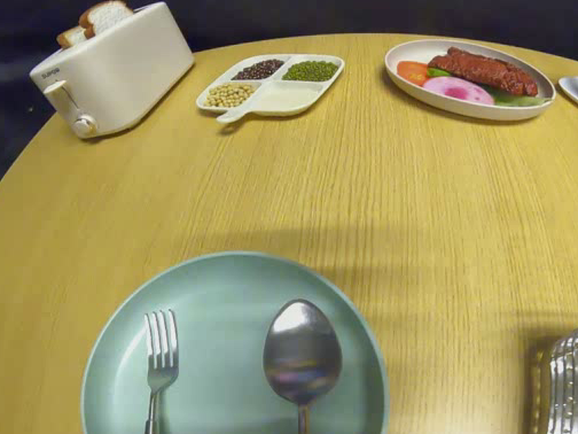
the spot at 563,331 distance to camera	19.6 cm
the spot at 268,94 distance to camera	43.3 cm
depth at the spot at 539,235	24.8 cm
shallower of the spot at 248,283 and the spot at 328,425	the spot at 328,425
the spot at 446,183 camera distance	30.0 cm
